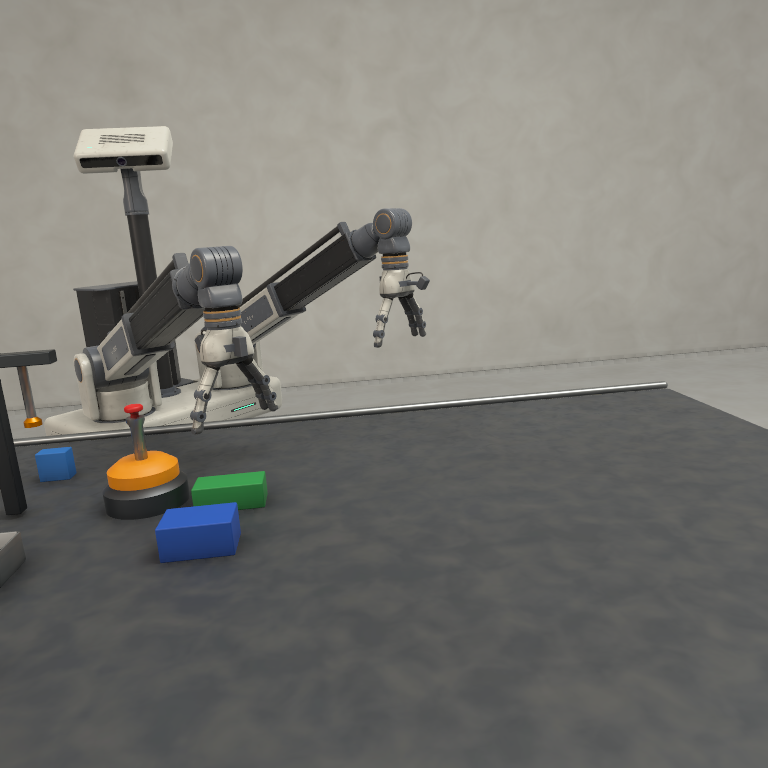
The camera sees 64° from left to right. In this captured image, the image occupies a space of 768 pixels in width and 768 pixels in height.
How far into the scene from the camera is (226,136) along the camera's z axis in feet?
17.495

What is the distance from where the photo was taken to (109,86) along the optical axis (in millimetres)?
5154

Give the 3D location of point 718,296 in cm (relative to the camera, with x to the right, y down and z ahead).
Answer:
(331.5, -86.7, 612.0)

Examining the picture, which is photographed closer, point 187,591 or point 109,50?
point 187,591

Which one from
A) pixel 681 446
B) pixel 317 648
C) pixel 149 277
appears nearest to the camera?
pixel 317 648

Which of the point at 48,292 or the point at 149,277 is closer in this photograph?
the point at 149,277

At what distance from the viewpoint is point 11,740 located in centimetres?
48.6

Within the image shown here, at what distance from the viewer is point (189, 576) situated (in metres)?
0.713

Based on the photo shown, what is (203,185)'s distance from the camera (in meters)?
5.400

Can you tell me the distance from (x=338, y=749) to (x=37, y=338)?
5.979 m

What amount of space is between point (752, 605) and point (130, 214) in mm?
1565

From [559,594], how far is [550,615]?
0.039m

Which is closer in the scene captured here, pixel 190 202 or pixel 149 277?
pixel 149 277

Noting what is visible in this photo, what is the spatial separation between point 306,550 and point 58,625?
0.893 ft

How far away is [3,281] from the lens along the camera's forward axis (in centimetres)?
540.5

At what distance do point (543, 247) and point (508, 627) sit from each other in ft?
18.492

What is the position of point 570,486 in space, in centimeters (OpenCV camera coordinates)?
(26.9, 14.8, 89.2)

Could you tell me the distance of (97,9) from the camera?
5022 mm

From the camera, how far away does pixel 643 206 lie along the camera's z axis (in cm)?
584.4

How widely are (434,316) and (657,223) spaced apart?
2309 millimetres

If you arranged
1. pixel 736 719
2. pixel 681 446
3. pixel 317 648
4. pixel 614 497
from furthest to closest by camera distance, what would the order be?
pixel 681 446
pixel 614 497
pixel 317 648
pixel 736 719

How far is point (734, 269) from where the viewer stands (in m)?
6.076

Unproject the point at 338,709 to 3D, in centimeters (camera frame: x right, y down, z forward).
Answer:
(-3.7, 26.1, 49.6)
